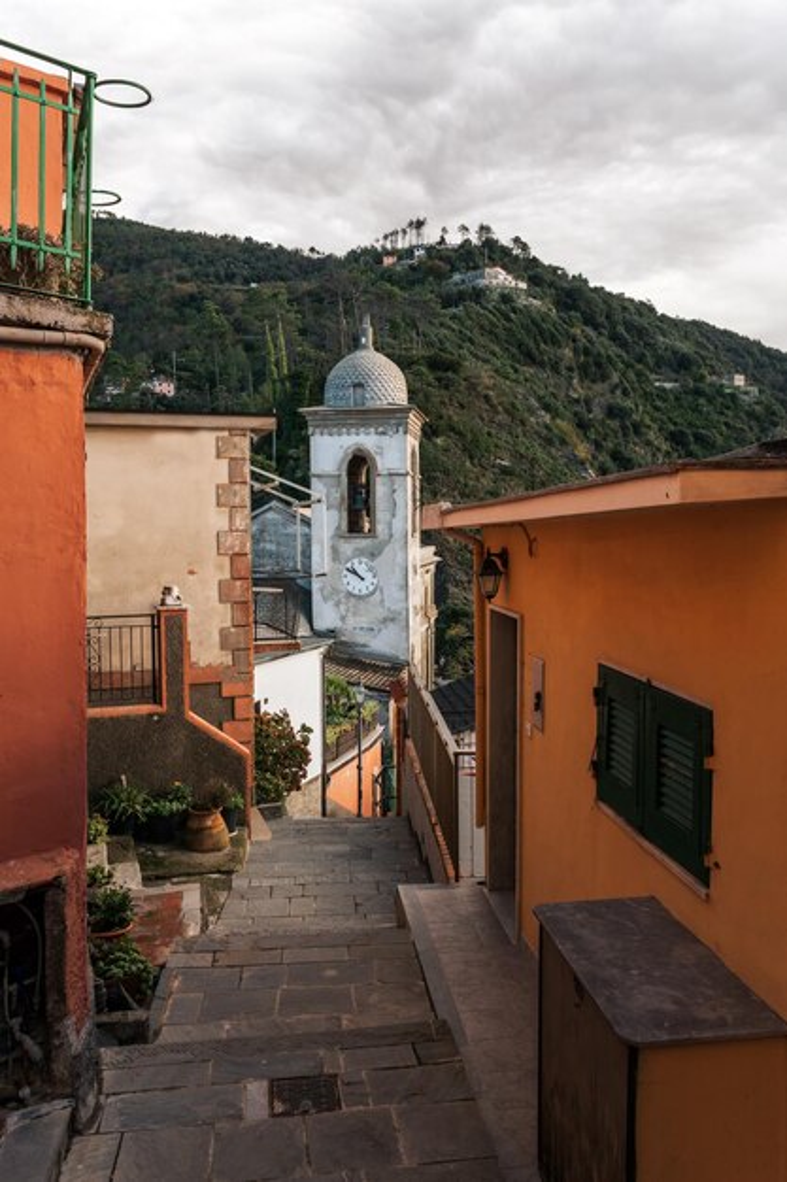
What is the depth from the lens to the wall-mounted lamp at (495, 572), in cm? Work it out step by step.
Edges: (501, 549), (490, 602)
Actual size across the line of sight ≈ 38.1 cm
Apparent size = √((501 − 490)² + (602 − 549)²) = 54 px
Focal length ≈ 910 px
Depth = focal length × actual size / apparent size = 910 × 38.1 / 54 = 642.1 cm
